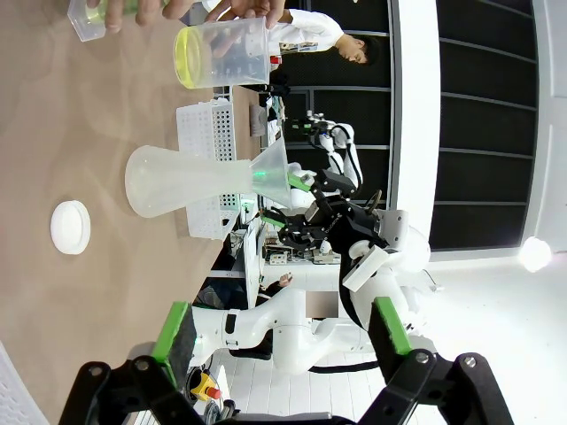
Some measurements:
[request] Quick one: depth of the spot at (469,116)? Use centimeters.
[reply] 406.6 centimeters
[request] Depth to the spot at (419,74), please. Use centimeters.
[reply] 370.9 centimeters
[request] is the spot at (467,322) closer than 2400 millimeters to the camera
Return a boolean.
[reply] false
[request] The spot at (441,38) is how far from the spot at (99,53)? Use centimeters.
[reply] 472.9 centimeters
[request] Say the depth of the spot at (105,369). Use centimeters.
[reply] 9.1 centimeters
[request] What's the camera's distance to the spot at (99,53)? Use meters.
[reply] 0.301 meters
